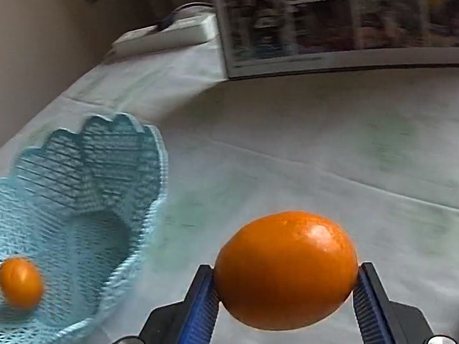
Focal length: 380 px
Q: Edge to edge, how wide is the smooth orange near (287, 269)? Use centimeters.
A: 4.3 cm.
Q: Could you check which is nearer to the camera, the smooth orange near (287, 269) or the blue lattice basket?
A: The smooth orange.
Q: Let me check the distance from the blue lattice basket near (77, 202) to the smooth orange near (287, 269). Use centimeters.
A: 26.5 cm.
